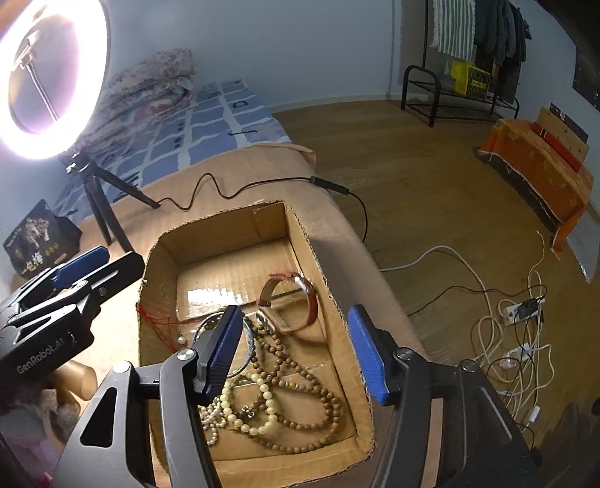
From the camera's point of view, is the cardboard box at (211, 263) or the red-strapped watch farther away?
the cardboard box
